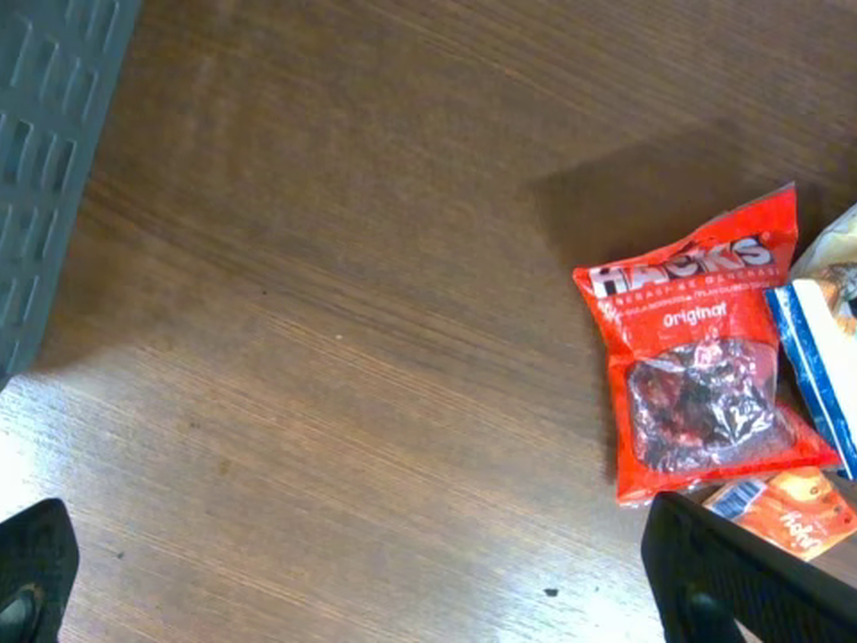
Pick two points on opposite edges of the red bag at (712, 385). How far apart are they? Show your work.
Actual size ≈ 13.2 cm
Edges: (685, 239), (730, 477)
Size in pixels = √((730 − 685)² + (477 − 239)²) = 242 px
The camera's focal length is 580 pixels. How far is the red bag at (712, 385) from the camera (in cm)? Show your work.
Distance = focal length × actual size / size in pixels = 580 × 13.2 / 242 = 31.6 cm
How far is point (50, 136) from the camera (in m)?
0.280
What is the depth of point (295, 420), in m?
0.355
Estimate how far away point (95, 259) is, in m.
0.352
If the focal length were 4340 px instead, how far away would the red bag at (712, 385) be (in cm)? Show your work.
Distance = focal length × actual size / size in pixels = 4340 × 13.2 / 242 = 236.7 cm
